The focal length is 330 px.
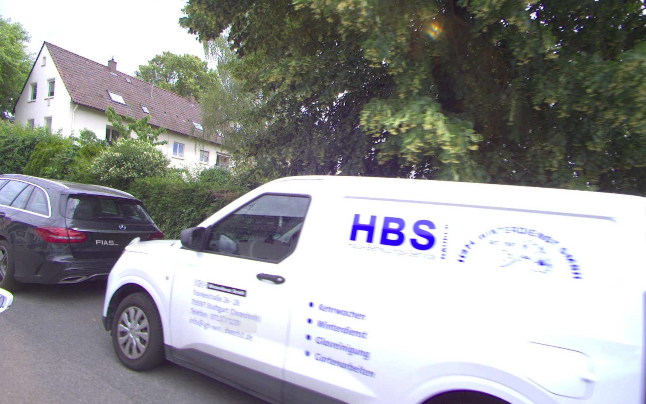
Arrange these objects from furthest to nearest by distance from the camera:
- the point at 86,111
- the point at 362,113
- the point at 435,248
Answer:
the point at 86,111 > the point at 362,113 > the point at 435,248

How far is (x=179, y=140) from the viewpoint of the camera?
103 feet

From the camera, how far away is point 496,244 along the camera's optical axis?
178cm

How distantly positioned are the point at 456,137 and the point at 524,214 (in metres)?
0.98

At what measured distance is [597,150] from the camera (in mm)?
3748

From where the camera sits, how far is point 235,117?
8.02m

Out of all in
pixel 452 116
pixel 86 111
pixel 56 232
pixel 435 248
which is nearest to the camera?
pixel 435 248

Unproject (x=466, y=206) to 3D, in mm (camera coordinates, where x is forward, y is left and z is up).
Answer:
(1905, -816, 26)

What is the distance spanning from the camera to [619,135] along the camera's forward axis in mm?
3856

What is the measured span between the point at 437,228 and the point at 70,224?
4.18 meters

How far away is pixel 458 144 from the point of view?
273cm

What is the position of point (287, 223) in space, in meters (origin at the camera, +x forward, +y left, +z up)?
(4.03, 0.45, -0.14)

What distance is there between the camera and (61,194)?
13.7 feet

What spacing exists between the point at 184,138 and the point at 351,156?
30.9m

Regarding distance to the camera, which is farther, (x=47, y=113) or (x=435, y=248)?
(x=47, y=113)

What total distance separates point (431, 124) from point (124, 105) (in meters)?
31.3

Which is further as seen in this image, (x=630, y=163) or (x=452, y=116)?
(x=630, y=163)

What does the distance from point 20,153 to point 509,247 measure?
18682 millimetres

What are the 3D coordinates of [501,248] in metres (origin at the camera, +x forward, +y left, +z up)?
(1.76, -0.94, -0.19)

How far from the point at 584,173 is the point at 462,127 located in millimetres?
1699

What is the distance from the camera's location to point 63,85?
79.0 ft

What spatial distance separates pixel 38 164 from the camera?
13065mm

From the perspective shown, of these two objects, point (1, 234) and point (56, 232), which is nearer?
point (56, 232)
